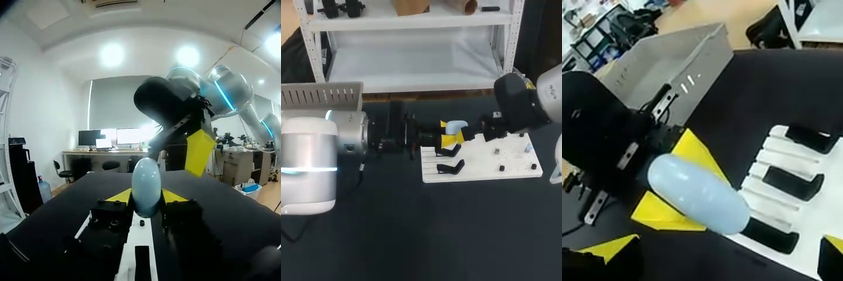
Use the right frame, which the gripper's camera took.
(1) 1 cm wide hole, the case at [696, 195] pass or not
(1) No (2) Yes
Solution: 1
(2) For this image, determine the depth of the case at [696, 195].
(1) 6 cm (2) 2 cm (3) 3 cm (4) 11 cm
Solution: 4
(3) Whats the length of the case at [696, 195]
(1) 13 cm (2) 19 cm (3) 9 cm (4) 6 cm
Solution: 4
